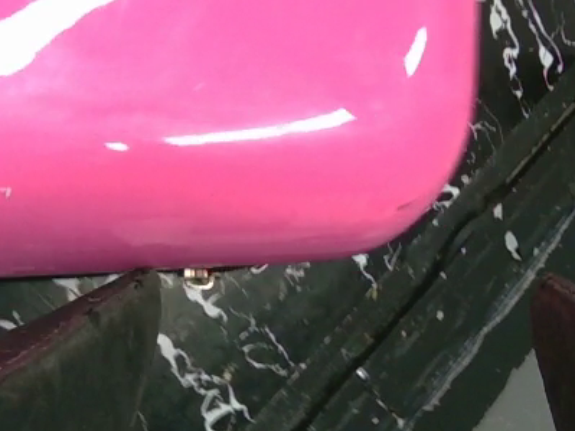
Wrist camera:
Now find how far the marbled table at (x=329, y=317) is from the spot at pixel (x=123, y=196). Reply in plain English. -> That's roughly 30.2cm.
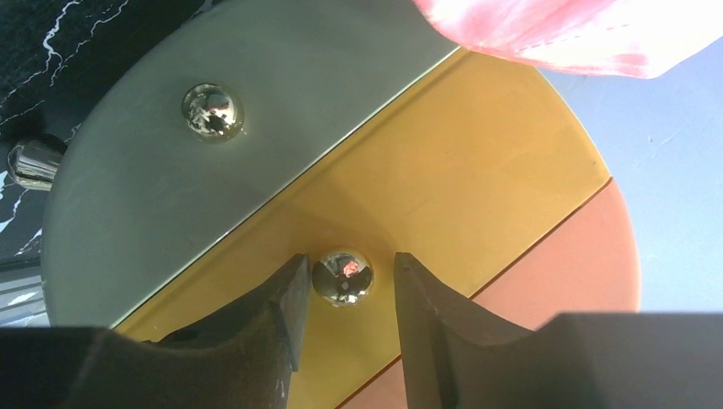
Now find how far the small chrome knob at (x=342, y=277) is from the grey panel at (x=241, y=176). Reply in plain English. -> That's roughly 5.4cm.
